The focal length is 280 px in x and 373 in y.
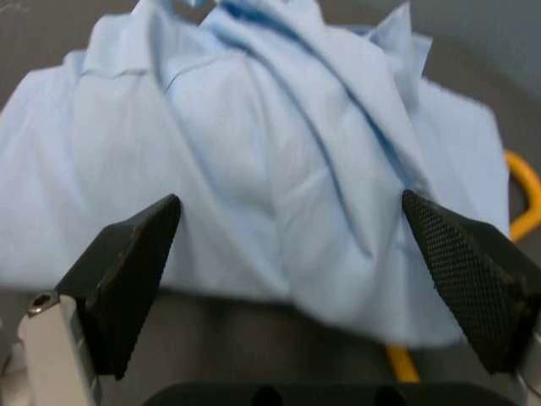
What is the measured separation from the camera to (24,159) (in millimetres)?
165

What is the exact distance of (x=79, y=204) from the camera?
0.513ft

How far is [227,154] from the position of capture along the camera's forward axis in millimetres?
149

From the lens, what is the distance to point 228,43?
17.4 centimetres

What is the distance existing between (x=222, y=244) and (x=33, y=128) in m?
0.14

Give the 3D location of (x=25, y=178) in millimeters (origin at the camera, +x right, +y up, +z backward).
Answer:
(-145, 12, -161)

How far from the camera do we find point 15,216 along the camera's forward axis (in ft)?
0.51

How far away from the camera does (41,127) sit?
168mm

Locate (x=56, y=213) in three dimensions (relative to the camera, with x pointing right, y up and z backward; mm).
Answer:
(-123, -4, -158)

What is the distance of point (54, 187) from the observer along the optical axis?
16.0 centimetres

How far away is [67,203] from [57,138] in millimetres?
33

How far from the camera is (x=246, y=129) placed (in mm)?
150

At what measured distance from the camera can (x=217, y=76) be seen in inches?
6.22

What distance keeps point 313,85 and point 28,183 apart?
172 millimetres

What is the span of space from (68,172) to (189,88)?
0.268 feet

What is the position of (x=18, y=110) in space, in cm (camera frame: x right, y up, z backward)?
(-16.4, 4.6, -17.7)

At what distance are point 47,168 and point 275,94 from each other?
0.460ft

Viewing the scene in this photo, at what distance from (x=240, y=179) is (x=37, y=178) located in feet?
0.41
